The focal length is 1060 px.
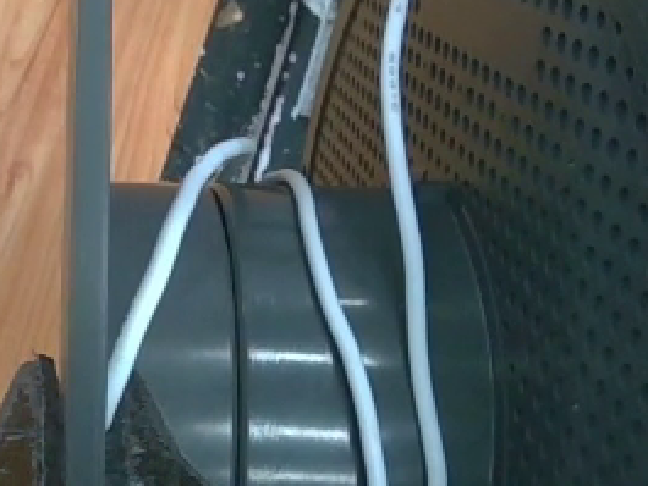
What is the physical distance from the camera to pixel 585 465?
133 millimetres

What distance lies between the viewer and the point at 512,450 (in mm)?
153

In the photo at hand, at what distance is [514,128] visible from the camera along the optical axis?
0.154 m

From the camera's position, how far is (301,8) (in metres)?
0.494

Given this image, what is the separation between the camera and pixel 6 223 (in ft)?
1.368

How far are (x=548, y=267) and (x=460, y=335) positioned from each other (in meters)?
0.024

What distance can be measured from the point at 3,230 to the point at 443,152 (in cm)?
28.0

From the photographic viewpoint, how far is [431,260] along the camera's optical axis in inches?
6.63

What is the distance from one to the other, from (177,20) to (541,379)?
0.355 meters

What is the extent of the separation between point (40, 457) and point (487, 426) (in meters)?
0.077

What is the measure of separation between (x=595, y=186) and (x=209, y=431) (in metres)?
0.061

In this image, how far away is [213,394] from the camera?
0.153m

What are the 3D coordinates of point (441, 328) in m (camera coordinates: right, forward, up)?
(0.016, 0.164, -0.013)

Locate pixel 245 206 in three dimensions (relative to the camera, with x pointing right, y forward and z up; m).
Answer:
(-0.013, 0.171, 0.006)

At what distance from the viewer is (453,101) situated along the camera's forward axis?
174 mm

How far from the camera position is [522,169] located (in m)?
0.151

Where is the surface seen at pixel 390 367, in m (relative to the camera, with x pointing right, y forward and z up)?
(0.009, 0.162, -0.018)
